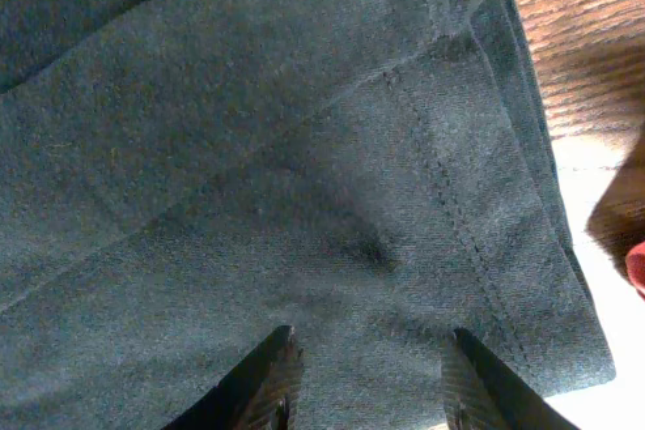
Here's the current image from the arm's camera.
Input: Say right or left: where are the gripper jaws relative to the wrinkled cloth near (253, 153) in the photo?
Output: right
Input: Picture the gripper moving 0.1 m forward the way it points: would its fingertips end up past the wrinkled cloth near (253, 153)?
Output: yes
